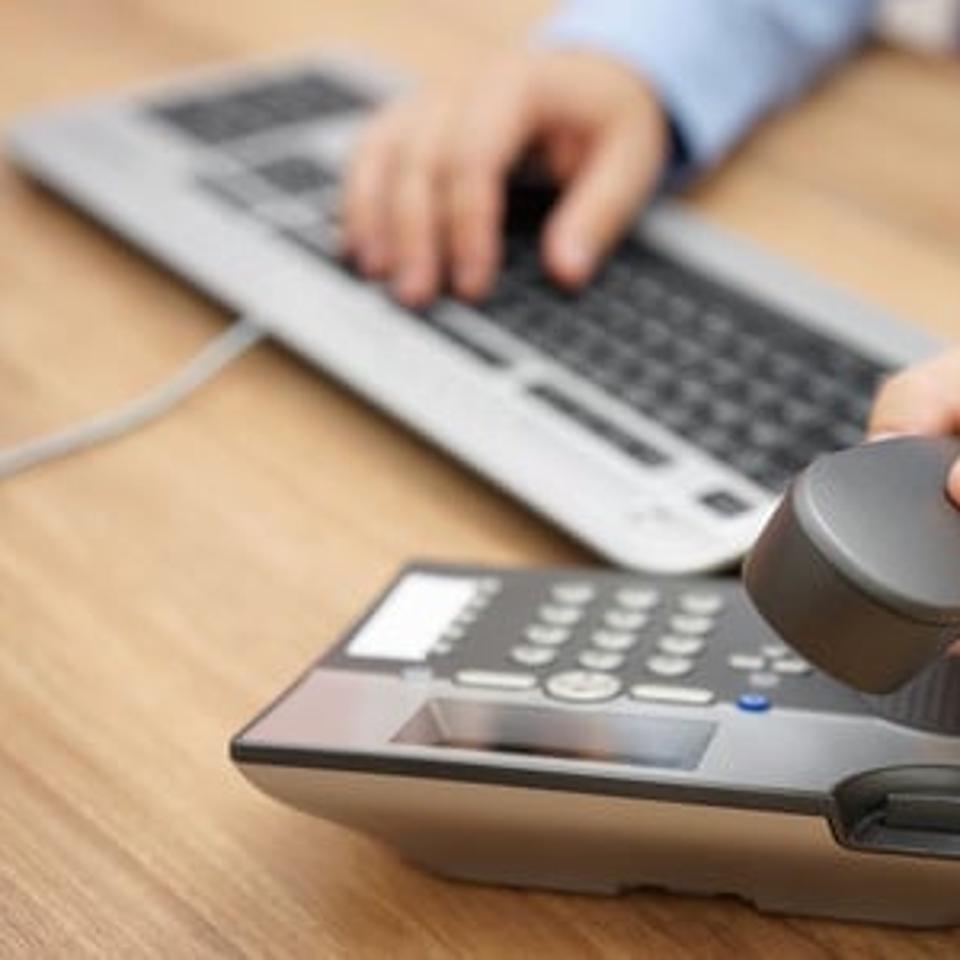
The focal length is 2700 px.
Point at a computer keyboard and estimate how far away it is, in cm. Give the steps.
Position in the image: (532, 350)
Edge pixels: (27, 120), (859, 440)
Span in the image = √((859 - 27)² + (440 - 120)²) = 891 px
Real span ≈ 30.0 cm
Depth = focal length × real span / span in the image = 2700 × 30.0 / 891 = 90.9 cm
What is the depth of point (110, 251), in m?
1.017
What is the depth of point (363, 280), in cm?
95.3
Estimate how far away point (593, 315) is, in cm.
92.8
